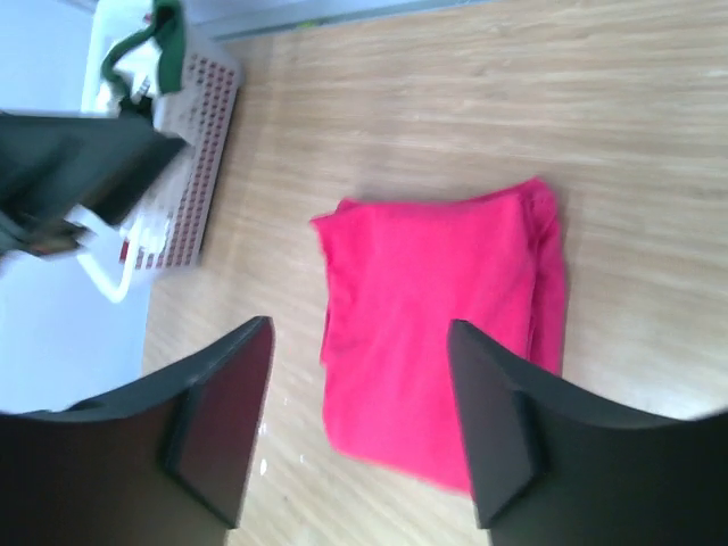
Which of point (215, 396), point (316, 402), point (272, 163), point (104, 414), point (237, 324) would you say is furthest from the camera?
point (237, 324)

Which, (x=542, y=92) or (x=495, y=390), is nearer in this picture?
(x=495, y=390)

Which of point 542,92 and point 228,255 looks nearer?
point 542,92

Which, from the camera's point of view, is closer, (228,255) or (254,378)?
(254,378)

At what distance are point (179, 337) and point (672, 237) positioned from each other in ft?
1.945

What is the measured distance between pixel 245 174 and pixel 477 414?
0.472 meters

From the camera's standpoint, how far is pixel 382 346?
34.5 cm

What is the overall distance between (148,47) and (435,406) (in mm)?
410

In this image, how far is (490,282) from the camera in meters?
0.277

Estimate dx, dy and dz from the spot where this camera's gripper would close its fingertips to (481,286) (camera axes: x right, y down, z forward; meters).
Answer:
(0.076, -0.009, 0.132)

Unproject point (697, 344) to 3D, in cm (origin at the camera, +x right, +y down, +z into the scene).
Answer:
(18.0, 3.9, 23.9)

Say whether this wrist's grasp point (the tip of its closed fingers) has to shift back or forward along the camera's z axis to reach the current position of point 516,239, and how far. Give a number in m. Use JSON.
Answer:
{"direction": "forward", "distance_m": 0.123}

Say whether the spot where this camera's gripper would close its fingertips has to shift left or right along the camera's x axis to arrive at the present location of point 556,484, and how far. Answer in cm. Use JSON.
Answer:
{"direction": "right", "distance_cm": 3.1}

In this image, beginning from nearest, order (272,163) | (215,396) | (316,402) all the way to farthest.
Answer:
(215,396)
(316,402)
(272,163)

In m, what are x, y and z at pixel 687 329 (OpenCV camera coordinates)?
(0.177, 0.031, 0.242)

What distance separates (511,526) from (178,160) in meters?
0.292

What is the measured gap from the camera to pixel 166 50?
0.413 m

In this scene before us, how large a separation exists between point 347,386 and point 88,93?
566 mm

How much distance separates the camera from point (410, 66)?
36.9cm

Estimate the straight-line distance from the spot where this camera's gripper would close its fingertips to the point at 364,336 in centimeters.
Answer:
21.5

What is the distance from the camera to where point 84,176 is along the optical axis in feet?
0.716

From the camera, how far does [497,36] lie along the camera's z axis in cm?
31.8

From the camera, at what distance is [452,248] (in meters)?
0.300

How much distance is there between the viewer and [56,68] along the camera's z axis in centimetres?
60.4

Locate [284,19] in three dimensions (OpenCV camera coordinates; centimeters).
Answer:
(-8.9, -27.9, 48.9)

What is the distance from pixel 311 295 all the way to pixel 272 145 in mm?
176

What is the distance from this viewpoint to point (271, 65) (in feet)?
1.628
